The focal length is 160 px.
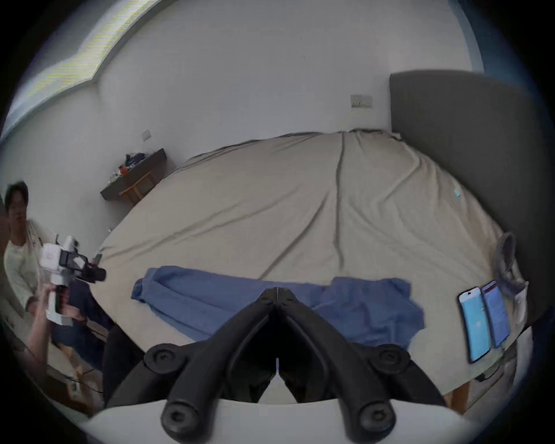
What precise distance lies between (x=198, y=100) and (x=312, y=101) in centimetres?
98.5

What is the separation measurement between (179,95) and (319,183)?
157.0cm

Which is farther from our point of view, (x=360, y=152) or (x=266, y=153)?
(x=266, y=153)

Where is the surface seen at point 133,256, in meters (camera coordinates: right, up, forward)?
(-0.586, -0.138, 0.494)

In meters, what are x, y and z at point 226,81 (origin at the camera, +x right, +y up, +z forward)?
(-0.417, 1.144, 0.977)

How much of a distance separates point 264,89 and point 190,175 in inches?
34.27

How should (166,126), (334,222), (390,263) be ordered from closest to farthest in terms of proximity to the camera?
(390,263), (334,222), (166,126)

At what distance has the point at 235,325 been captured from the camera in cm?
6.7

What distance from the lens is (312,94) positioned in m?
0.987

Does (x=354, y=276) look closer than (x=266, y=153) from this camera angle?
Yes

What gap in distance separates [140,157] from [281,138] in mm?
1696

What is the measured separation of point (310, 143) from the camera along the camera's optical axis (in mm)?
973

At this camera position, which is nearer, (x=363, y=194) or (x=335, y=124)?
(x=363, y=194)

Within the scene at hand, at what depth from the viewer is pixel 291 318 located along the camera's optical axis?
0.073 m

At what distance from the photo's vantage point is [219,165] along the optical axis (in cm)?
101.5

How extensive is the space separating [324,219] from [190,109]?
158.2 cm

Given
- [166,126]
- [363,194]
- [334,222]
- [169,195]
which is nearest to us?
[334,222]

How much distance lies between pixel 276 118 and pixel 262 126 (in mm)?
140

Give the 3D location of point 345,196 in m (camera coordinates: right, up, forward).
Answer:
(0.214, 0.081, 0.486)

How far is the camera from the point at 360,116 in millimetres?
1021

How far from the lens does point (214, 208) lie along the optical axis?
599mm

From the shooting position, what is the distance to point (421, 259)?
26.6 cm

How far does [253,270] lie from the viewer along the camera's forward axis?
1.171 ft
